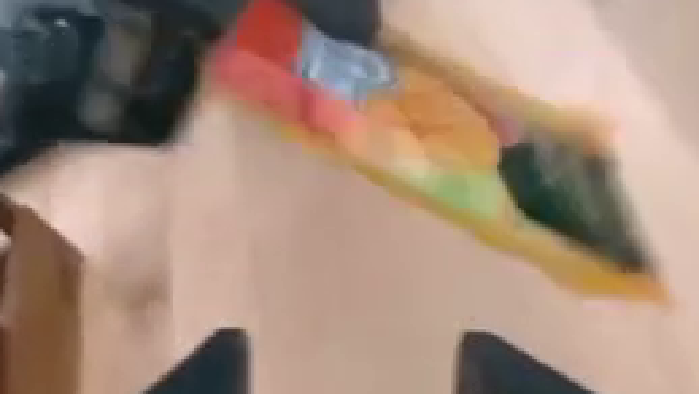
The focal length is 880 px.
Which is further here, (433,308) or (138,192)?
(138,192)

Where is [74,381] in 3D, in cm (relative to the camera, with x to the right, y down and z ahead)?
(-13.6, 9.1, 42.0)

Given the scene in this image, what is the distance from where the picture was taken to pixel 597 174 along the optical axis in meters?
0.152

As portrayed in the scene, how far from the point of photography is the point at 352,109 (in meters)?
0.152

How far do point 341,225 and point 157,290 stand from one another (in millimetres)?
107

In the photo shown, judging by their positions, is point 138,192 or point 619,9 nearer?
point 619,9

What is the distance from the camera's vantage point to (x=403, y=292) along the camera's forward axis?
359mm

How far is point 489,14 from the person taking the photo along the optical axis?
452mm

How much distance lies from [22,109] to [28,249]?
0.230m

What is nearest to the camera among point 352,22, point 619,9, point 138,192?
point 352,22

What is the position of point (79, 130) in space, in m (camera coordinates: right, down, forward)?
(-0.078, -0.019, 0.248)

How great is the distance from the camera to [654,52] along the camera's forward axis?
377 mm

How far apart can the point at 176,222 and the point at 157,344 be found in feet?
0.268

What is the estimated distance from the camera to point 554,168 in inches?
5.89

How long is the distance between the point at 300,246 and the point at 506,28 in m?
0.147

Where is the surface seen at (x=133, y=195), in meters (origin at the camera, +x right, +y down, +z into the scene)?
(-0.128, -0.001, 0.511)

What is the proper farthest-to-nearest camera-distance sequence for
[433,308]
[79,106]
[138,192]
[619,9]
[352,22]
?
[138,192] > [619,9] > [433,308] > [79,106] > [352,22]

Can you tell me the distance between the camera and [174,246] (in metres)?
0.460

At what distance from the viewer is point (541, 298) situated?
324mm

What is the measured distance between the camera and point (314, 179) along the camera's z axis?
43.6cm

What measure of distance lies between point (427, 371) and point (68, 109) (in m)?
0.164

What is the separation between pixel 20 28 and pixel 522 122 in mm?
141
